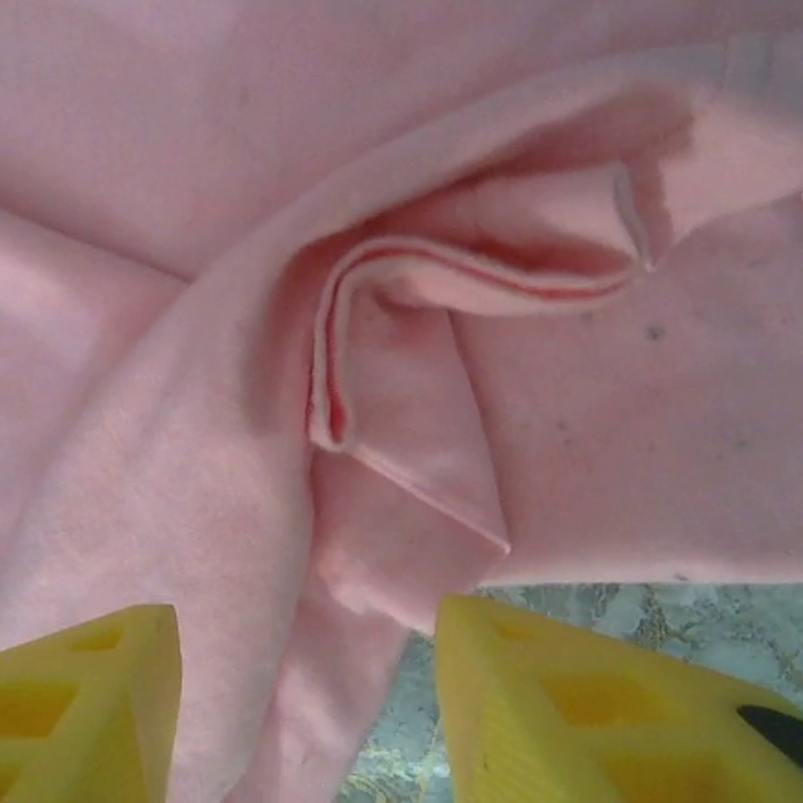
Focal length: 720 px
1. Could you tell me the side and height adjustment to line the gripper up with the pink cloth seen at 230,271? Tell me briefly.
Just 0.016 m left and 0.022 m up.
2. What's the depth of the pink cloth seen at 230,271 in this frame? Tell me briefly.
Estimated at 0.159 m.
